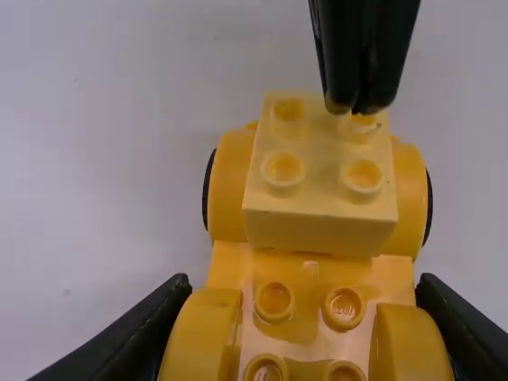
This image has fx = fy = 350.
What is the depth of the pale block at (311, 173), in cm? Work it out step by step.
Actual span ≈ 3.2 cm
Endpoints: (249, 166), (395, 184)
Span in the image = √((395 − 249)² + (184 − 166)²) = 147 px
Distance = focal length × actual span / span in the image = 350 × 3.2 / 147 = 7.6 cm
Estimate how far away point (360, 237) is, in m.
0.076
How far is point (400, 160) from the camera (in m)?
0.091
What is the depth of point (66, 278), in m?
0.105
